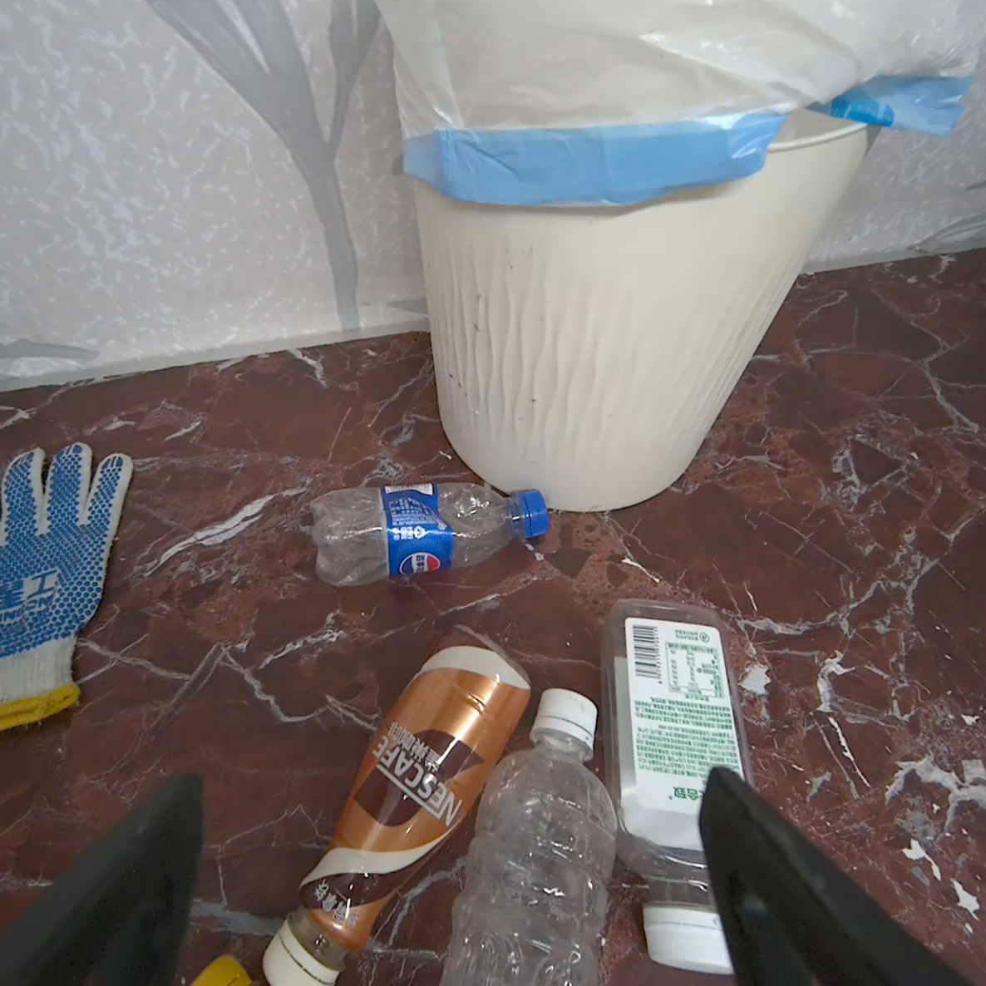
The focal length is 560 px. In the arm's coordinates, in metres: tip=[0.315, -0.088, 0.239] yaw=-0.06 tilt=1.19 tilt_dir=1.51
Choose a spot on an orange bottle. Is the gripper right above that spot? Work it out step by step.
Orange bottle: pixel (455, 717)
Going straight down, the gripper lands at: (446, 944)
Error right in the picture ≈ 0.005 m
Error up in the picture ≈ 0.075 m
Picture right, in the arm's axes = (cos(yaw), sin(yaw)) = (cos(-0.06), sin(-0.06)) = (0.998, -0.060)
Picture up, in the arm's axes = (-sin(yaw), cos(yaw)) = (0.060, 0.998)
Move = error right × picture right + error up × picture up = 0.005 × (0.998, -0.060) + 0.075 × (0.060, 0.998) = (0.009, 0.075) m
Target = tip + move = (0.315, -0.088) + (0.009, 0.075) = (0.324, -0.013) m
Length of the move = √(0.009² + 0.075²) = 0.076 m
Lined up (within 0.02 m)? 0.076 ≥ 0.02, so no
